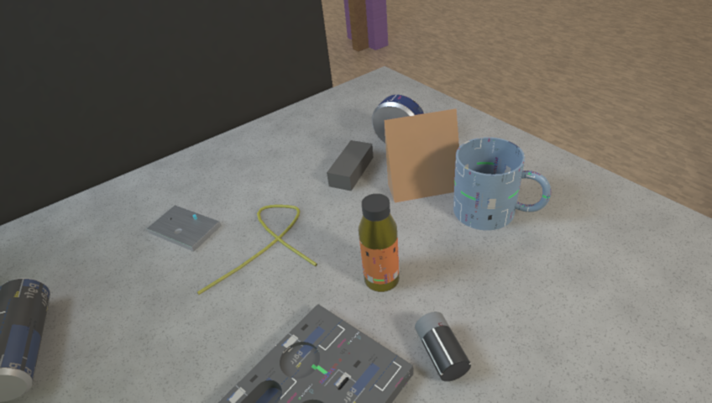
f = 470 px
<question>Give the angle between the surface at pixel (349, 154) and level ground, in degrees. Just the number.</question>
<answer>0</answer>
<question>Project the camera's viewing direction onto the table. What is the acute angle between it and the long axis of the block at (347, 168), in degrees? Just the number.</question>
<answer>27</answer>
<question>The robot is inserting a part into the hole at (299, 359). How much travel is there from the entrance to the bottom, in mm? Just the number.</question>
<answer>6</answer>
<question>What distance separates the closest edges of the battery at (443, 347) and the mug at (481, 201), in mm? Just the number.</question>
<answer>160</answer>
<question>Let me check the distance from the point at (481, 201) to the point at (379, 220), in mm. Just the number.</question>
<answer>165</answer>
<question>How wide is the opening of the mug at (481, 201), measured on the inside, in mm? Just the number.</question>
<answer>78</answer>
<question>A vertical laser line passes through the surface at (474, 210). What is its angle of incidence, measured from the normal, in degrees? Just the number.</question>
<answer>89</answer>
